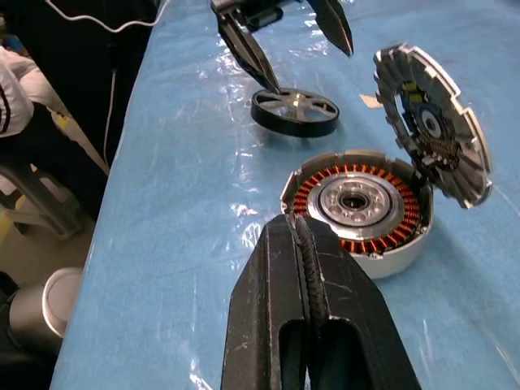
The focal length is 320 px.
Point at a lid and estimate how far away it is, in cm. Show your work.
Position in the image: (439, 132)
Edges: (394, 46), (474, 205)
Apparent size = √((474 - 394)² + (205 - 46)²) = 178 px
Physical size ≈ 8.5 cm
Distance = focal length · physical size / apparent size = 320 · 8.5 / 178 = 15.3 cm
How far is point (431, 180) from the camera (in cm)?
18.9
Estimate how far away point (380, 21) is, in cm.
48.2
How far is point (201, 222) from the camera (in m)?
0.243
